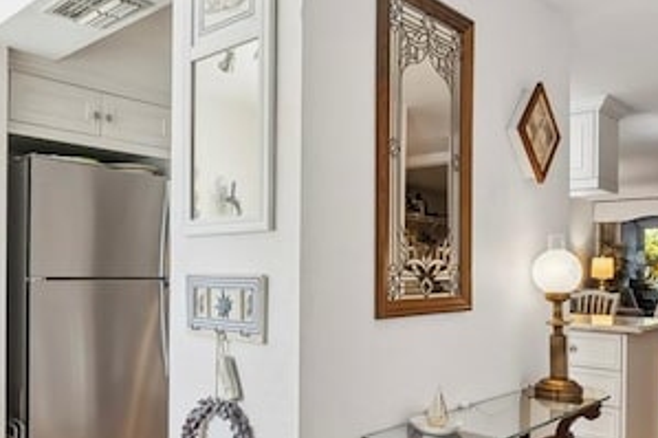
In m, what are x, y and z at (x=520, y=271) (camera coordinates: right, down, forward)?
(0.67, 0.19, 2.34)

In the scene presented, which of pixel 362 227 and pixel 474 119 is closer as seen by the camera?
pixel 362 227

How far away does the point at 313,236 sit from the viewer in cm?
143

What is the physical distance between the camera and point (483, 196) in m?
2.13

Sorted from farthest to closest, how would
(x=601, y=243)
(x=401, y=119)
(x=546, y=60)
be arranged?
(x=601, y=243)
(x=546, y=60)
(x=401, y=119)

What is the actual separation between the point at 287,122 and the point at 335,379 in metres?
0.60

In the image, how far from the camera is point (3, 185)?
2.67m

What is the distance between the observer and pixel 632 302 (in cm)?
883

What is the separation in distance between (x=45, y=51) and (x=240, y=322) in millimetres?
1974

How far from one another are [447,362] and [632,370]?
1937mm

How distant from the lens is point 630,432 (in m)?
3.38

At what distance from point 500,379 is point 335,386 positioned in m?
0.92

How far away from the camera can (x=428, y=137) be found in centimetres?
186

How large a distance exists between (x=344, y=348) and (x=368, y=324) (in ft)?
0.37

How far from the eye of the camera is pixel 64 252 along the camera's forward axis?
2.89 meters

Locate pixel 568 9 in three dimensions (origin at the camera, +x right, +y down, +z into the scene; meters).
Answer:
(0.92, -0.81, 2.65)

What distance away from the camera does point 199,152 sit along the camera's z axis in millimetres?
1588

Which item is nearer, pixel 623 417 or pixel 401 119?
pixel 401 119

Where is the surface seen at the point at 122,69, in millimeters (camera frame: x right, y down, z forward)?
(-1079, -768, 3261)

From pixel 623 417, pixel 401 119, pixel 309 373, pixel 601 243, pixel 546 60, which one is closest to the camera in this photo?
pixel 309 373

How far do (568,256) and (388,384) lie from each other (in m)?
0.98

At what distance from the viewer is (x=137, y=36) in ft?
10.7

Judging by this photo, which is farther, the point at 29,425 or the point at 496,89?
the point at 29,425
